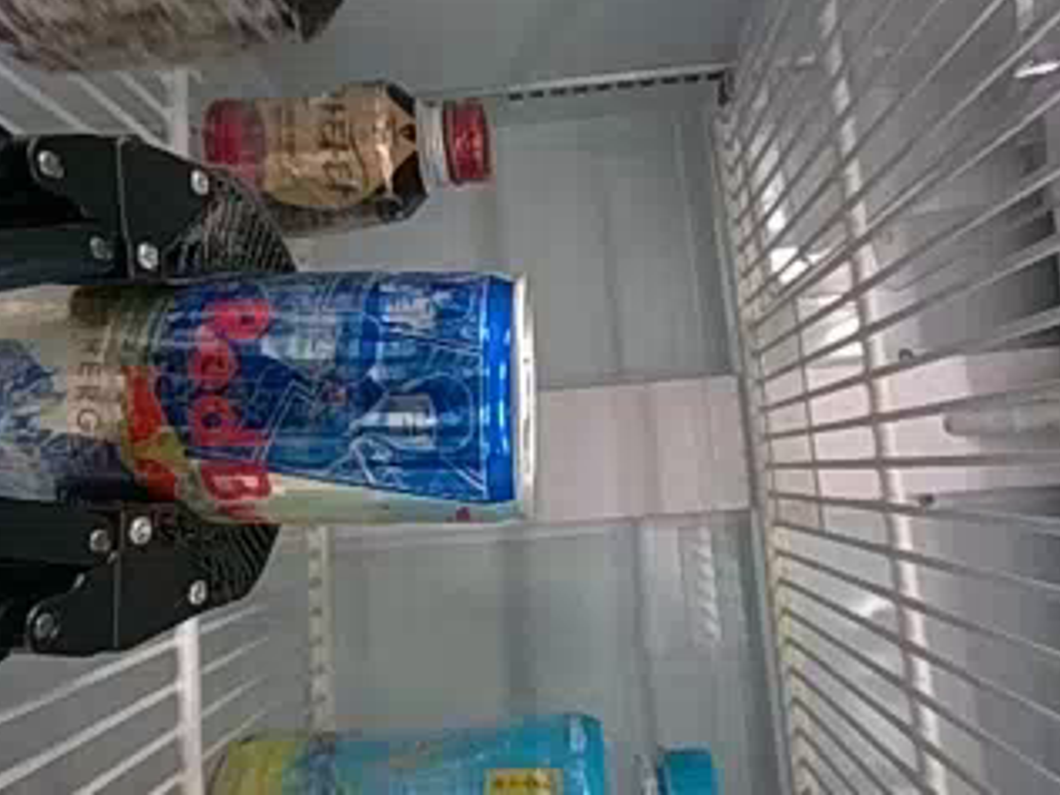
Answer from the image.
Query: Should the can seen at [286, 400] go down or up in the frame in order to reach the red-capped bottle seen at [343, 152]?
Result: up
Query: Taking the lid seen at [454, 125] as the fixed target, in which direction, right or left, must the can travel within the frame?
Result: right
Query: Camera-relative depth: does the can move closer or farther to get to the lid?
Result: farther
